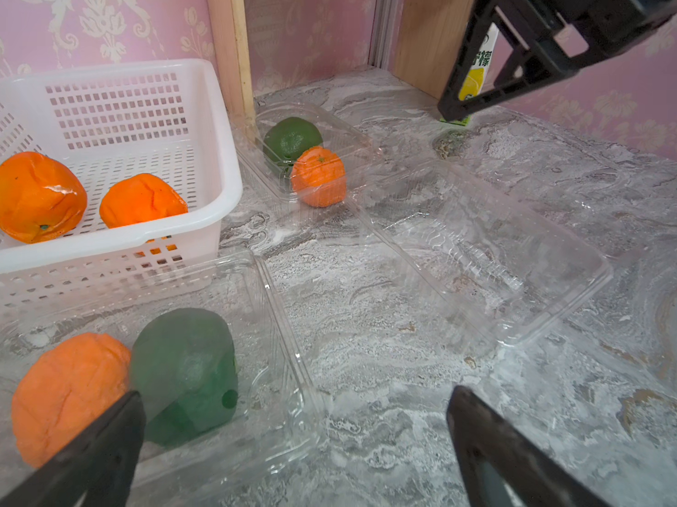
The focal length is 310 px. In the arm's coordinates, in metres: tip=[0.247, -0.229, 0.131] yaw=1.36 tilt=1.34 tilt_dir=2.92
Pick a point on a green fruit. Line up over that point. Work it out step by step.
Green fruit: at (183, 363)
Going straight down, the gripper lands at: (296, 499)
Error right in the image ~ -0.060 m
Error up in the image ~ 0.041 m
Image right, in the arm's axes = (cos(yaw), sin(yaw)) = (cos(1.36), sin(1.36)) = (0.209, 0.978)
Image up, in the arm's axes = (-sin(yaw), cos(yaw)) = (-0.978, 0.209)
Move = error right * image right + error up * image up = -0.060 * (0.209, 0.978) + 0.041 * (-0.978, 0.209) = (-0.053, -0.050) m
Goal = tip + move = (0.247, -0.229) + (-0.053, -0.050) = (0.194, -0.279) m
Distance to move = sqrt((-0.053)**2 + (-0.050)**2) = 0.073 m
Lined up before the move (within 0.02 m)? 0.073 >= 0.02, so no
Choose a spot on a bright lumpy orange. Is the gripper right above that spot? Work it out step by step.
Bright lumpy orange: at (76, 378)
Going straight down, the gripper lands at: (296, 499)
Error right in the image ~ -0.119 m
Error up in the image ~ 0.038 m
Image right, in the arm's axes = (cos(yaw), sin(yaw)) = (cos(1.36), sin(1.36)) = (0.209, 0.978)
Image up, in the arm's axes = (-sin(yaw), cos(yaw)) = (-0.978, 0.209)
Move = error right * image right + error up * image up = -0.119 * (0.209, 0.978) + 0.038 * (-0.978, 0.209) = (-0.062, -0.108) m
Goal = tip + move = (0.247, -0.229) + (-0.062, -0.108) = (0.185, -0.337) m
Distance to move = sqrt((-0.062)**2 + (-0.108)**2) = 0.125 m
Lined up (within 0.02 m)? 0.125 >= 0.02, so no
